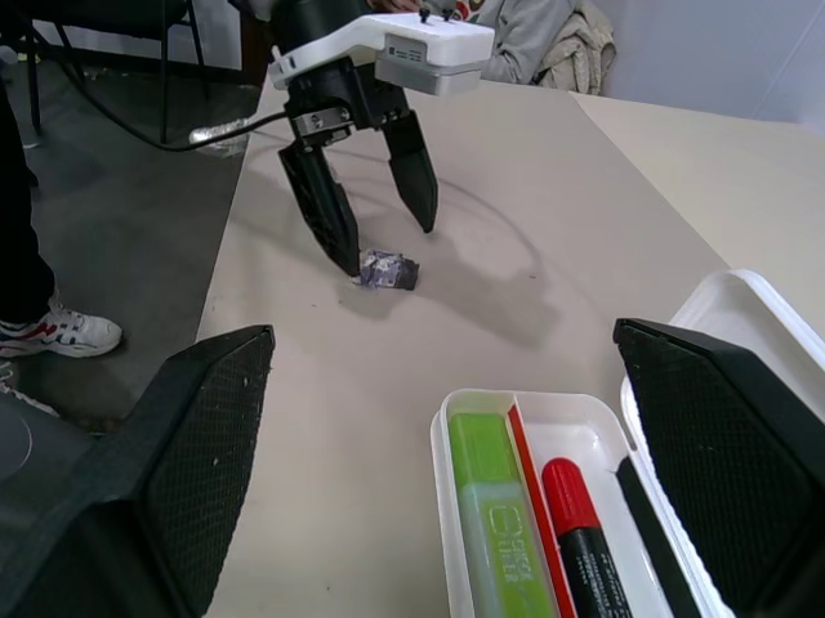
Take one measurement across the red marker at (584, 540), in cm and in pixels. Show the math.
True size ≈ 1.8 cm
Edge pixels: (561, 548), (604, 534)
Size in the image = √((604 - 561)² + (548 - 534)²) = 45 px
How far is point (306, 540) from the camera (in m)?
0.194
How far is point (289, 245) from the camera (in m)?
0.325
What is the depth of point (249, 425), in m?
0.088
